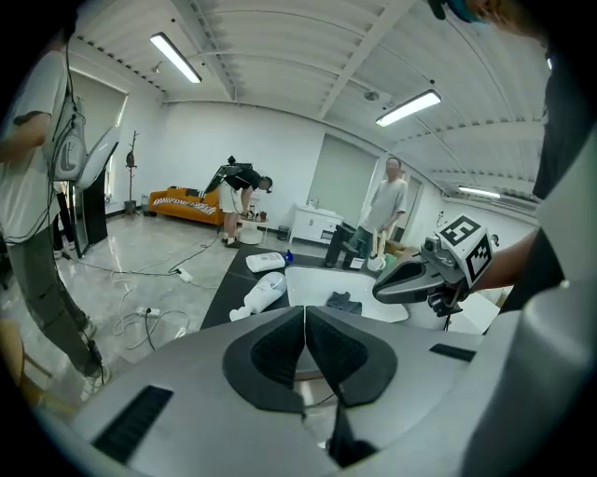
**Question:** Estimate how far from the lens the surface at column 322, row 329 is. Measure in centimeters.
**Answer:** 8.6 centimeters

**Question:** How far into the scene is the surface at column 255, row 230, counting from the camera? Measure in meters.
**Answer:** 2.561 meters

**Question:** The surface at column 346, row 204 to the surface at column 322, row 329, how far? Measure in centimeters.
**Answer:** 357.6 centimeters

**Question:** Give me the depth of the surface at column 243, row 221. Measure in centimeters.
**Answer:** 219.0 centimeters

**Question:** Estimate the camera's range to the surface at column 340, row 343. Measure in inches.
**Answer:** 2.7 inches

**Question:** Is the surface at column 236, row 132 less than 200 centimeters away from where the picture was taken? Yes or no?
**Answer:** no

